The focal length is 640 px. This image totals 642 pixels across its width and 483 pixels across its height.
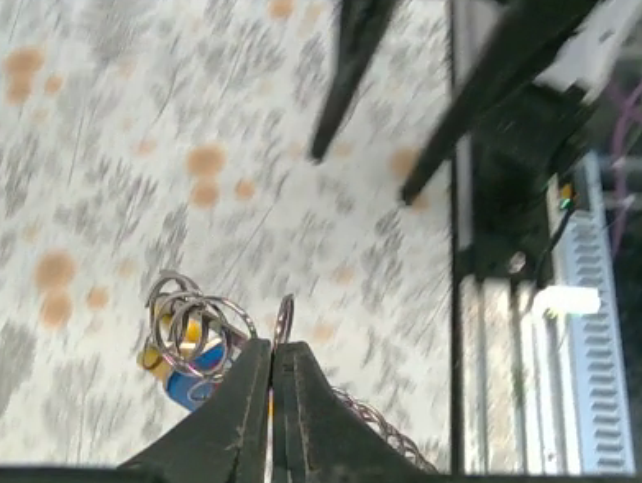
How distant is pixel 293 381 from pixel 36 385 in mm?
500

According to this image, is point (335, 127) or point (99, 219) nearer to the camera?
point (335, 127)

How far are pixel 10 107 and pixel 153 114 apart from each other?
0.164 metres

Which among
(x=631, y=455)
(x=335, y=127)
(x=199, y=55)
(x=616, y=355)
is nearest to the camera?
(x=335, y=127)

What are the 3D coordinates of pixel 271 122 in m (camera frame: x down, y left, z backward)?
(-0.123, 0.052, -0.671)

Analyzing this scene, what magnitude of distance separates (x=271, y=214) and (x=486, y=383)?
0.249m

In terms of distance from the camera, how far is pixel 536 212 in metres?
0.599

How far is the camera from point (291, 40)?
72.8 cm

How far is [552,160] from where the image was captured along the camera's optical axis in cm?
50.1

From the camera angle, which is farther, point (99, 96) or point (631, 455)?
point (99, 96)

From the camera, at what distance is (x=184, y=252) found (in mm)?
597

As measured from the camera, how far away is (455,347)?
552mm

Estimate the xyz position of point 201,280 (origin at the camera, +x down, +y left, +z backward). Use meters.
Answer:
(0.036, 0.111, -0.583)

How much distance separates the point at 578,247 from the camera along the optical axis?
592 millimetres

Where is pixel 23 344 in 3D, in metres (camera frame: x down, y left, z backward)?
(0.092, 0.267, -0.554)

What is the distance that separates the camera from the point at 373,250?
59.5 centimetres

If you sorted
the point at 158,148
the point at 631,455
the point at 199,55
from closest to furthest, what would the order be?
the point at 631,455
the point at 158,148
the point at 199,55

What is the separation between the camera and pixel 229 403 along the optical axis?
0.099m

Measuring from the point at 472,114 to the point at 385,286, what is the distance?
42.0 cm

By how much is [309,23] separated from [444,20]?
152 millimetres

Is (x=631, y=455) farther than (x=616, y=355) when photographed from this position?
No

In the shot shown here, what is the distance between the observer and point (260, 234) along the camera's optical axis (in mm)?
606

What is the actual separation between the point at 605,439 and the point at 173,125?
19.66 inches
